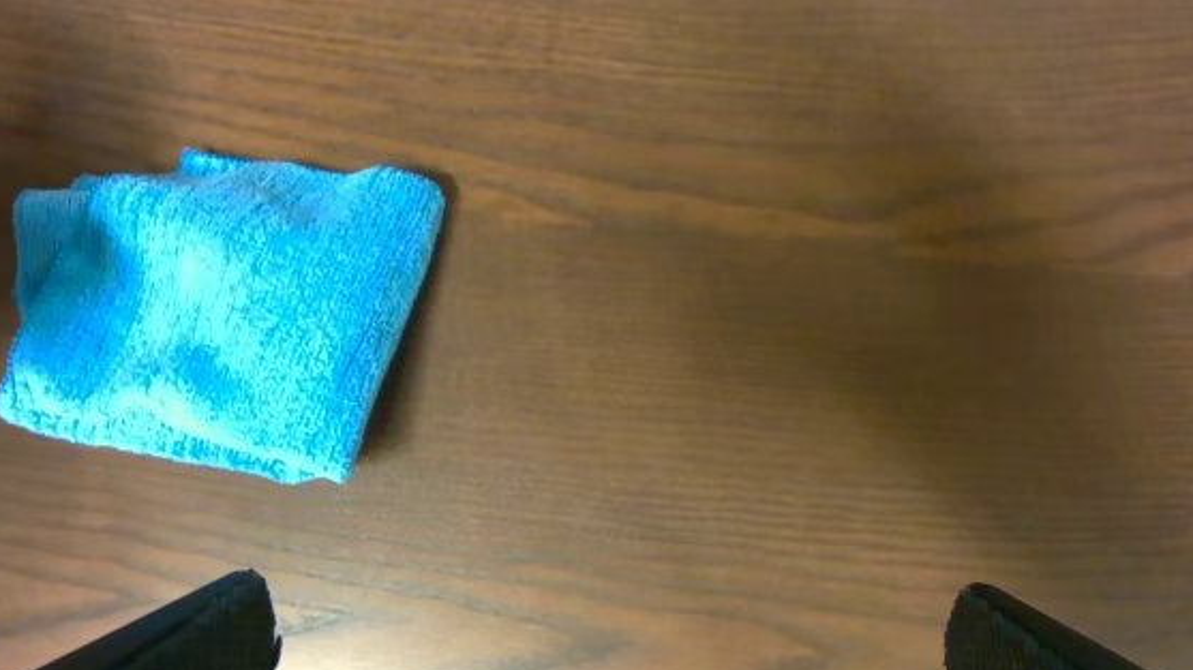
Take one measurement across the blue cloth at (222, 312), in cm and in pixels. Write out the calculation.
Actual size ~ 15.3 cm
Edge pixels: (15, 289), (402, 332)
Size in the image = sqrt((402 - 15)**2 + (332 - 289)**2) = 389 px
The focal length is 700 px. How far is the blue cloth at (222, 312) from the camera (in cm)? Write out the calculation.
Depth = focal length * actual size / size in the image = 700 * 15.3 / 389 = 27.5 cm
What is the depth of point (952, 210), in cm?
32.6
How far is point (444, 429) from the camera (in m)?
0.30
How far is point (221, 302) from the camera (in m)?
0.27
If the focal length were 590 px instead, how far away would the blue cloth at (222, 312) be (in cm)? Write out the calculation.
Depth = focal length * actual size / size in the image = 590 * 15.3 / 389 = 23.2 cm
